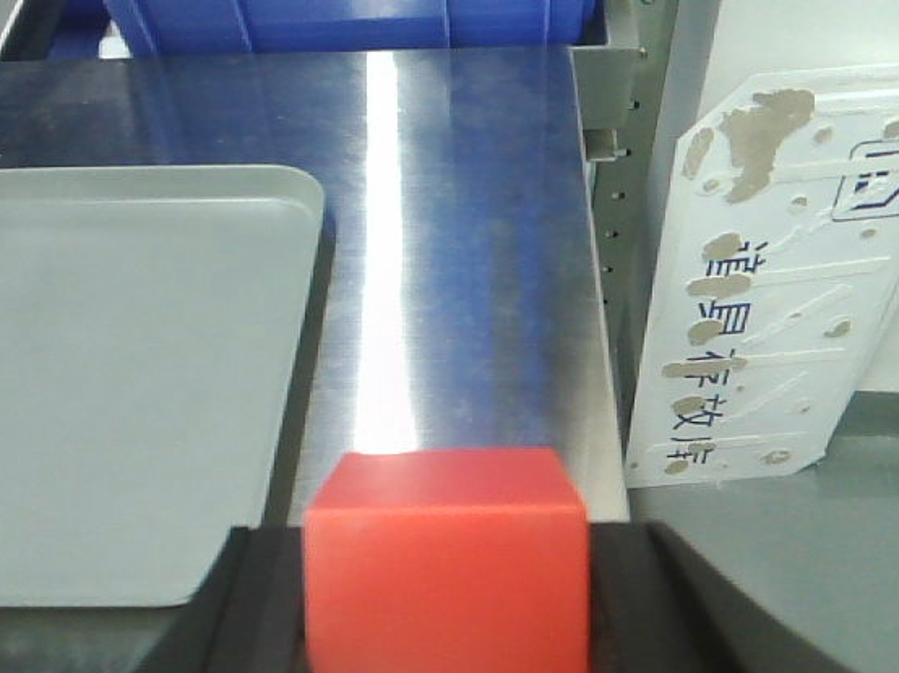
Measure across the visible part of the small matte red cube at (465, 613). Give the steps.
Physical span ≈ 3.2 cm
Edges: (306, 615), (588, 612)
Span in pixels = √((588 − 306)² + (615 − 612)²) = 282 px
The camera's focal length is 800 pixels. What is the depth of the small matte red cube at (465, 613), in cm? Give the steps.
Depth = focal length × physical span ÷ span in pixels = 800 × 3.2 ÷ 282 = 9.1 cm
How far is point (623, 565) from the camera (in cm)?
9.8
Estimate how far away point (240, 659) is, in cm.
8.4
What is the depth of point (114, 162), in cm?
44.0
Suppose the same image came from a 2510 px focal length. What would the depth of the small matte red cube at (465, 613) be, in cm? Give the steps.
Depth = focal length × physical span ÷ span in pixels = 2510 × 3.2 ÷ 282 = 28.5 cm
